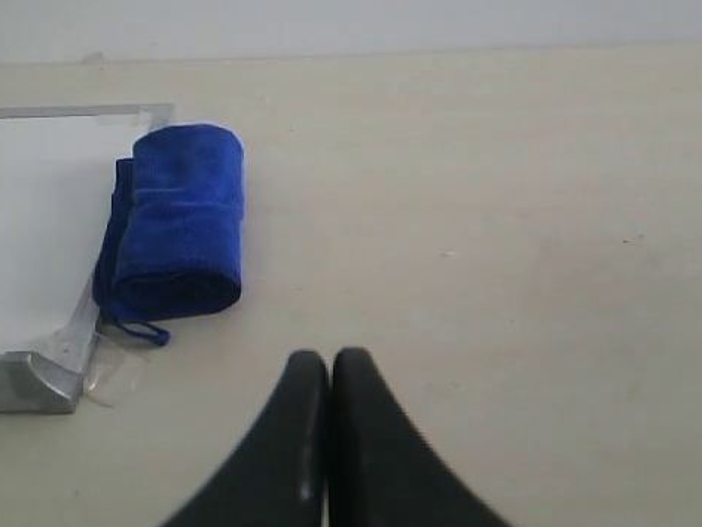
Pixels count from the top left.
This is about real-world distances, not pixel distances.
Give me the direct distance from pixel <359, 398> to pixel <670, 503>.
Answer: The vector from pixel <359, 398> to pixel <670, 503> has a length of 25 centimeters.
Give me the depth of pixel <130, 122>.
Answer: From the viewpoint of this photo, pixel <130, 122> is 55 centimeters away.
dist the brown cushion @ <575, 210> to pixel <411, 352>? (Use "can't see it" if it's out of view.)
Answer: can't see it
